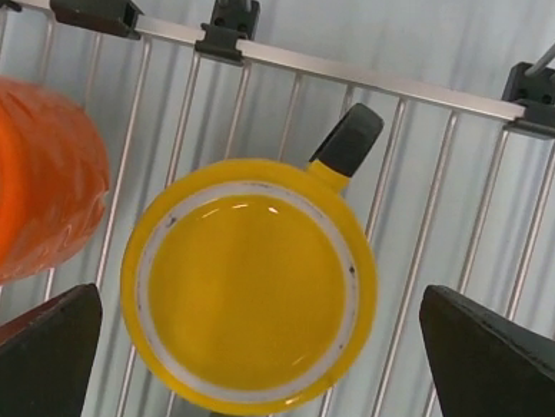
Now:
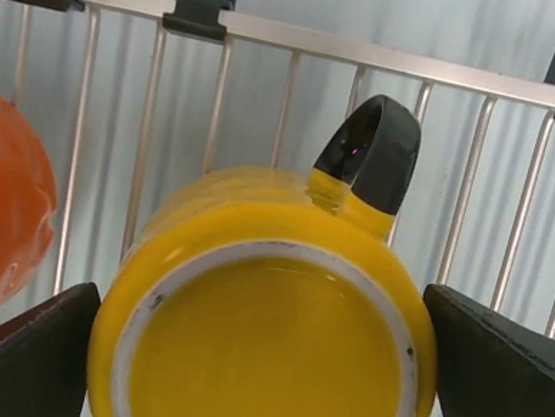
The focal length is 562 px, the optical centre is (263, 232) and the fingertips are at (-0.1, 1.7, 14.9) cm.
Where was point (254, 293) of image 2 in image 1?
[239, 221]
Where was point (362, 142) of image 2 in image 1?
[335, 132]
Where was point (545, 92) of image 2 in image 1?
[491, 104]
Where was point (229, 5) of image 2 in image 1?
[245, 36]
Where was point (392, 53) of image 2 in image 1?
[375, 74]
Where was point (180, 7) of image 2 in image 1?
[208, 36]
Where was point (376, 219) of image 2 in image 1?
[334, 178]
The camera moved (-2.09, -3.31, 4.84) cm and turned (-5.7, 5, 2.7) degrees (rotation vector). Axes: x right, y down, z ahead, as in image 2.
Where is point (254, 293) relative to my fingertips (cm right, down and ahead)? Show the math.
In image 1: (239, 221)
Lens distortion: small
Corrected for the turn = (239, 221) rotated by (5.7, -5, -2.7) degrees = (187, 167)
Shift in y = 167 - 293 = -126 px
Pixels from centre = 167 - 232 = -65 px
Depth = (focal length * move down - pixels from centre * move ahead) / shift = (562 * (-3.31) - (-65) * 4.84) / (-126) = (-1860.22 - (-314.6)) / (-126) = -1545.62 / (-126) = 12.3 cm
Right of the camera = (x - centre x) * depth / focal length = (254 - 263) * 12.3 / 562 = -0.2 cm
Down from the camera = (y - centre y) * depth / focal length = (293 - 232) * 12.3 / 562 = 1.3 cm
From the fingertips = (right, down, depth) - fingertips = (-0.2, 1.3, 12.3) - (-0.1, 1.7, 14.9) = (-0.1, -0.4, -2.6) cm
If I closed now, would that point be between the fingertips? no
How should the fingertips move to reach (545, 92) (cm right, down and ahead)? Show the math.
In image 1: (491, 104)
Lens distortion: small
Corrected for the turn = (491, 104) rotated by (5.7, -5, -2.7) degrees = (434, 39)
Shift in x = 434 - 545 = -111 px
Pixels from centre = 434 - 263 = 171 px
Depth = (focal length * move right - pixels from centre * move ahead) / shift = (562 * (-2.09) - 171 * 4.84) / (-111) = (-1174.58 - 827.64) / (-111) = -2002.22 / (-111) = 18.0 cm
Right of the camera = (x - centre x) * depth / focal length = (545 - 263) * 18.0 / 562 = 9.0 cm
Down from the camera = (y - centre y) * depth / focal length = (92 - 232) * 18.0 / 562 = -4.5 cm
From the fingertips = (right, down, depth) - fingertips = (9.0, -4.5, 18.0) - (-0.1, 1.7, 14.9) = (9.1, -6.2, 3.1) cm
If I closed now, would that point be between the fingertips? no
